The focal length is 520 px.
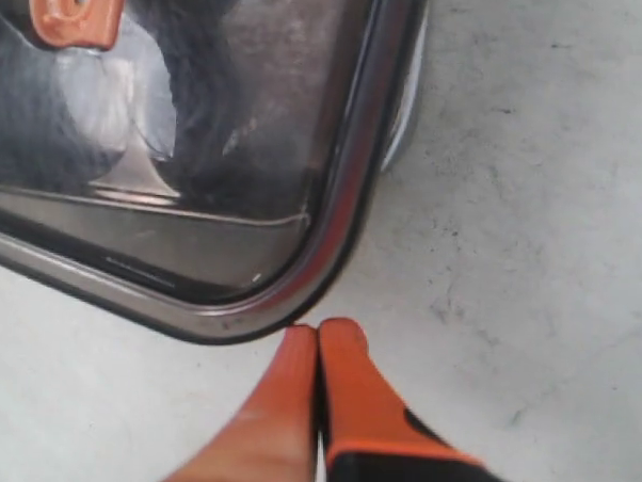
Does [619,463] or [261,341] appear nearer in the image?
[619,463]

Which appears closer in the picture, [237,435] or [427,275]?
[237,435]

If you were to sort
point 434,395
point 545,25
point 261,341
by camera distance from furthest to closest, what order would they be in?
point 261,341 > point 434,395 > point 545,25

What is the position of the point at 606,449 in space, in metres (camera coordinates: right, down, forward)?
(0.088, 0.064, 0.167)

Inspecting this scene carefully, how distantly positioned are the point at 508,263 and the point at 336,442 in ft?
0.387

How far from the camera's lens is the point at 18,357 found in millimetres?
265

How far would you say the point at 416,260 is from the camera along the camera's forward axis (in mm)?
186

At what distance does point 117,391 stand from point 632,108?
0.754 feet

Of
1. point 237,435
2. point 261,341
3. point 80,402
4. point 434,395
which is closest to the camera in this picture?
point 237,435

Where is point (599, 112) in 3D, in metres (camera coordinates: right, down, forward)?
(0.085, -0.039, 0.161)

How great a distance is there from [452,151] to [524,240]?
3.7cm

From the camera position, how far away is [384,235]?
18.9 centimetres

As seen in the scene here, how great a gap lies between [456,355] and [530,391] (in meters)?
0.025

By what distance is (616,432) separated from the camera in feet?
0.543

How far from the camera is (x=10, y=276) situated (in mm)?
264

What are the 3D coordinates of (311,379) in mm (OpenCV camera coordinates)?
(-2, 24, 92)

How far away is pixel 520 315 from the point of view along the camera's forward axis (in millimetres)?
174

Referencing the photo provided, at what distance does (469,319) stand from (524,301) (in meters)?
0.018

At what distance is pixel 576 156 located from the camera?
16.4 cm

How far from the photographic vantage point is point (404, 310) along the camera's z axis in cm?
18.8

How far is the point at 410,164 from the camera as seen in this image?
0.604ft

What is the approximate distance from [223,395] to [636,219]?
16.3 centimetres
